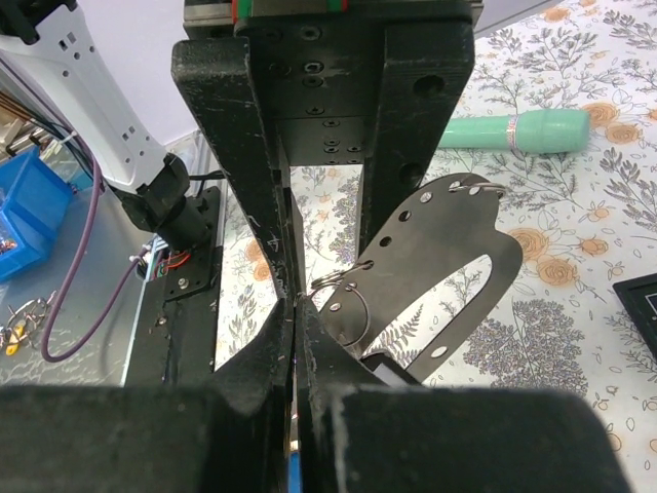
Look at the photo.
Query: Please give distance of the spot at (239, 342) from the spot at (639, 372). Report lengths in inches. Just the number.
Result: 13.9
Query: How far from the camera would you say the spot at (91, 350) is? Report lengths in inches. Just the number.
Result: 22.3
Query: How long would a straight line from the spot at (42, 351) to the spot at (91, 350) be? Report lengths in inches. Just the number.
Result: 2.3
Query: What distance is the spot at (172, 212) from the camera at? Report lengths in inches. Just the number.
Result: 22.1
